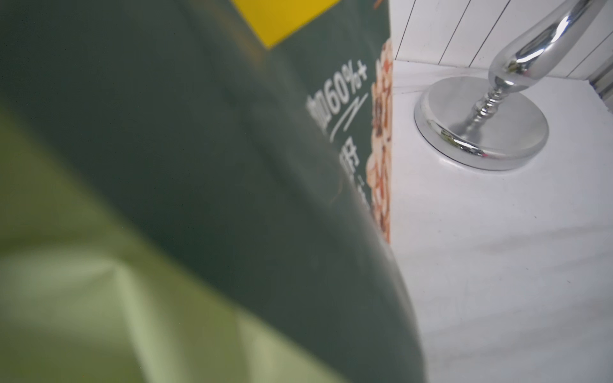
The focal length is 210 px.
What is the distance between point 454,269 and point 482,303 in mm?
30

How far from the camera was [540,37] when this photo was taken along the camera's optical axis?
20.5 centimetres

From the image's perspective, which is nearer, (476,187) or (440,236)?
(440,236)

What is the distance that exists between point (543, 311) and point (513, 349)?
0.045 m

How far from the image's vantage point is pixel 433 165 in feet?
0.859

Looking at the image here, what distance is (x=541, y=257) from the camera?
201 mm

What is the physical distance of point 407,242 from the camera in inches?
8.37

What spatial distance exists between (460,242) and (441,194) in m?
0.053

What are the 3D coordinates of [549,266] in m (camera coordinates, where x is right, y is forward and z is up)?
(0.231, 0.197, -0.064)

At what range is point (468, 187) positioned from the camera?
0.243 m

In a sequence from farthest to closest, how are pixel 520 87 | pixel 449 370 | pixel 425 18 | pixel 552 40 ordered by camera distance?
1. pixel 425 18
2. pixel 520 87
3. pixel 552 40
4. pixel 449 370

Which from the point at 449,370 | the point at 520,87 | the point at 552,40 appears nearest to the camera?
the point at 449,370

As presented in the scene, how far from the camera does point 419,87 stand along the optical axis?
343 mm

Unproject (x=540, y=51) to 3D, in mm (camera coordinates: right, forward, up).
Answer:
(232, 206, 126)

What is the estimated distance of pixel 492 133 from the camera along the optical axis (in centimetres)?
25.8

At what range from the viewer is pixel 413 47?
0.377 metres

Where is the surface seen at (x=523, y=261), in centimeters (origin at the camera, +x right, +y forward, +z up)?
(21.0, 20.0, -6.1)

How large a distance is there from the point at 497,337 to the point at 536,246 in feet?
0.325

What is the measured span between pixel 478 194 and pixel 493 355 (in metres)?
0.145

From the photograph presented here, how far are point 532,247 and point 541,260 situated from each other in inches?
0.45

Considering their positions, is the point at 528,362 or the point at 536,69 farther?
the point at 536,69

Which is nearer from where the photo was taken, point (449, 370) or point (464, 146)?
point (449, 370)

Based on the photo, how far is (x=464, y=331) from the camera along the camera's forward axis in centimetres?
17.4
